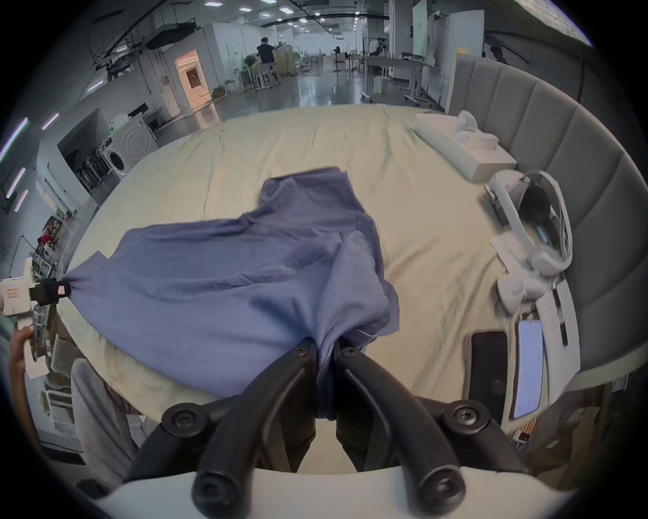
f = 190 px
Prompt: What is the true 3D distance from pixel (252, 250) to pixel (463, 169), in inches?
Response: Looks like 20.2 inches.

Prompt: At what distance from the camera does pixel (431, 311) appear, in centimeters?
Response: Close to 22.7 centimeters.

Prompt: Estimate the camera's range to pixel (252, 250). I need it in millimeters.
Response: 266 millimeters or so.

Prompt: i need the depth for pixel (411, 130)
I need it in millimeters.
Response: About 502 millimeters.

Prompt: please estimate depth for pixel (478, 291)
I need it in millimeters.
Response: Pixel (478, 291) sits about 230 millimeters away.

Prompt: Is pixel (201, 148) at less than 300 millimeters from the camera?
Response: No

